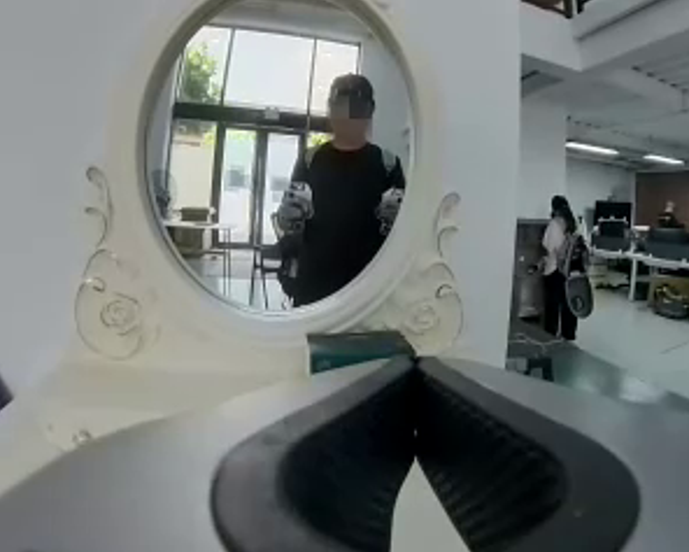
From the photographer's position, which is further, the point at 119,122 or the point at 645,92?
the point at 645,92

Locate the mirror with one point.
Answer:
(278, 152)

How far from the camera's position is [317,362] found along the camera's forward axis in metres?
0.504

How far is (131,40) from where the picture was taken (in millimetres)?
451

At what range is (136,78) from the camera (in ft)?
1.511

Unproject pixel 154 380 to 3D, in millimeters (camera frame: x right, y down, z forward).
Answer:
(-294, 169, 539)

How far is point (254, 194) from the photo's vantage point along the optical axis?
1.865 ft

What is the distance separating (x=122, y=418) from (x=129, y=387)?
0.064 m

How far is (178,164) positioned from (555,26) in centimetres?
298.4

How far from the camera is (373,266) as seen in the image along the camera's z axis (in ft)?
1.964

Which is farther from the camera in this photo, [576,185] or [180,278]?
[576,185]

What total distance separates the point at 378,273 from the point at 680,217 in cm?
669.9

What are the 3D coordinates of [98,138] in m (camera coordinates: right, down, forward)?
(-0.386, -0.188, 0.473)

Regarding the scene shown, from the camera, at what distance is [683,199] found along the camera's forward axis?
416.3 centimetres

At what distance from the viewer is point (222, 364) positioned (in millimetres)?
573

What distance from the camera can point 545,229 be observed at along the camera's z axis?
3.222 m

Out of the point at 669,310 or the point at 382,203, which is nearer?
the point at 382,203

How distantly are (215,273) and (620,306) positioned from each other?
18.500 ft
